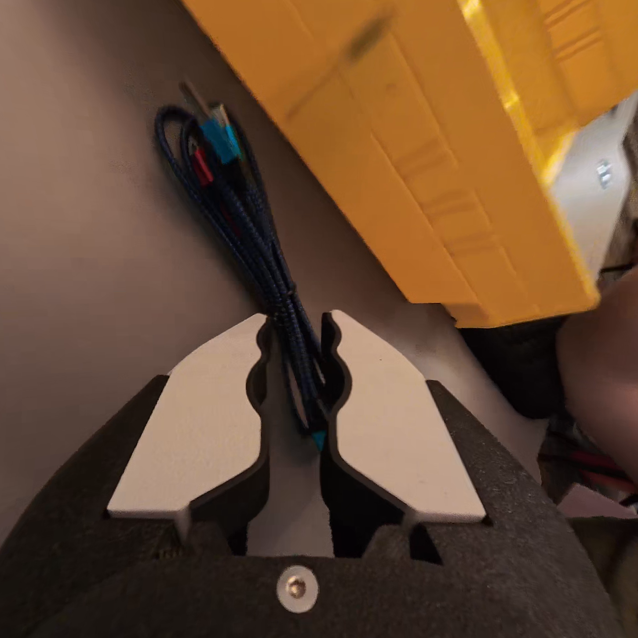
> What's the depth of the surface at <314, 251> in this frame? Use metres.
~0.198m
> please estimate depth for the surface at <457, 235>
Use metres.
~0.171m
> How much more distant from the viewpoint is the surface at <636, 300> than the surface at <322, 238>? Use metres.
~0.070m
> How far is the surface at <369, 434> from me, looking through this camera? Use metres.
~0.077m
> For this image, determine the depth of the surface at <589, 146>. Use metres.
~0.450m
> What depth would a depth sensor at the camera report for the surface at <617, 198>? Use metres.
~0.498m
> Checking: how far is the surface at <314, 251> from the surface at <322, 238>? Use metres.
~0.010m
